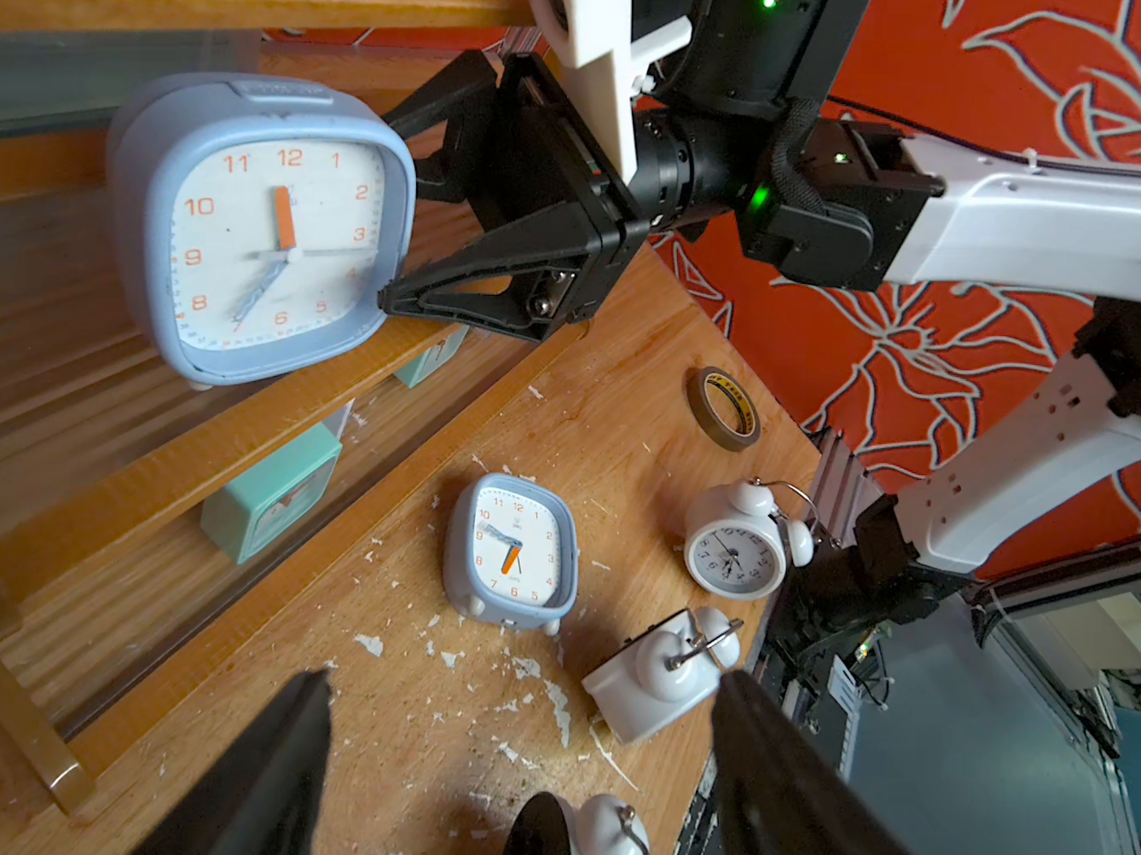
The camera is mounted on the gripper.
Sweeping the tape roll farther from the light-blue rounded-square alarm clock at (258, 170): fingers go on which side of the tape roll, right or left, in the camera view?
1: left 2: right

1

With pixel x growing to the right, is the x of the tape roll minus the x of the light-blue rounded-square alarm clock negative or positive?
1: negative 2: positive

2

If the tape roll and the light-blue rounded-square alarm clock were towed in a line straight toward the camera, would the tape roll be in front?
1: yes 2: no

2

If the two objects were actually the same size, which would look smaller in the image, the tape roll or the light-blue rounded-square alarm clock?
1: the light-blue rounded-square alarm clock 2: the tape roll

2

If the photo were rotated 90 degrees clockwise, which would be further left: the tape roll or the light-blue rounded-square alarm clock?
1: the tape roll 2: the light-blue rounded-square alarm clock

1

